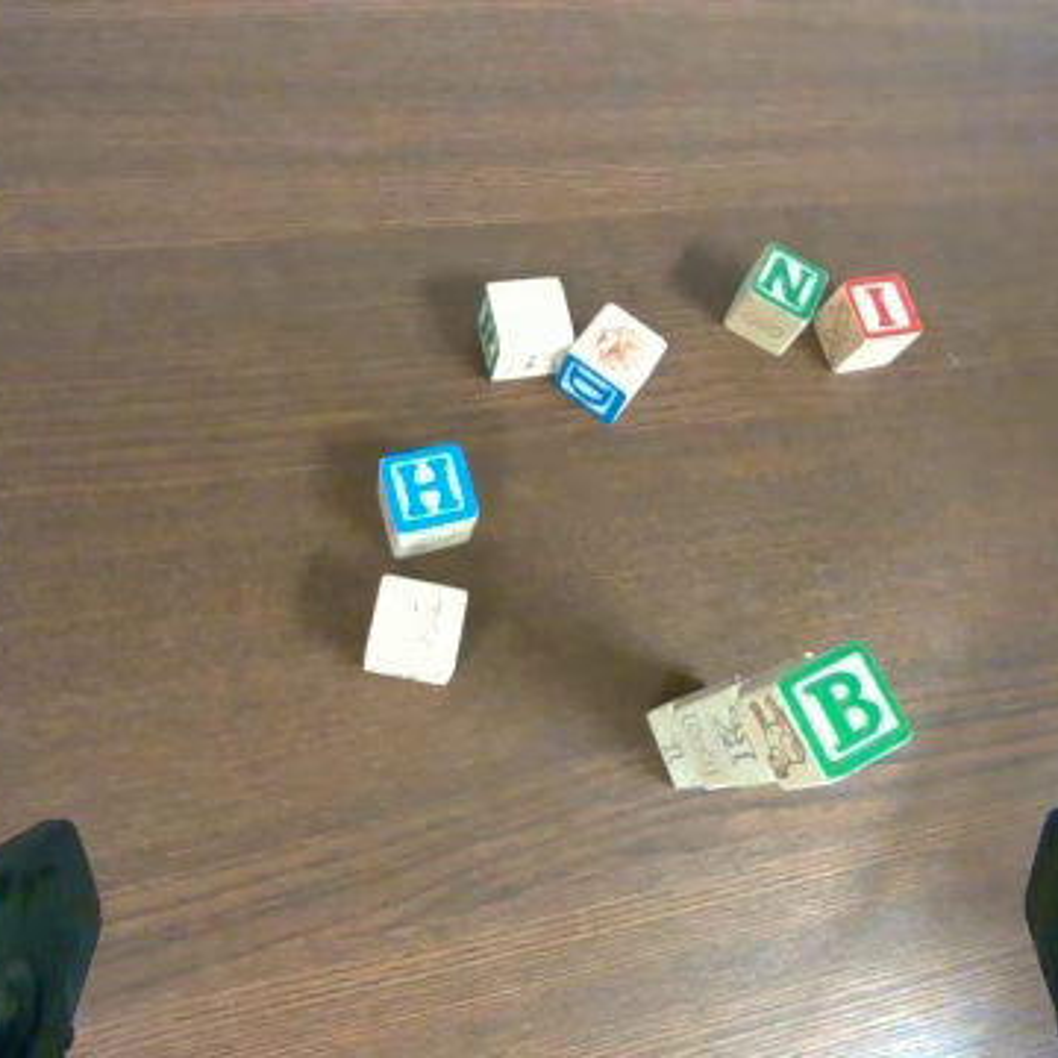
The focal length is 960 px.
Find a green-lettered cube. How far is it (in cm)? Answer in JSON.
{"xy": [786, 283], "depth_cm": 40.9}
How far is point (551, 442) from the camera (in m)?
0.395
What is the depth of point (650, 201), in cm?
44.7
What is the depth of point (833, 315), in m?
0.425
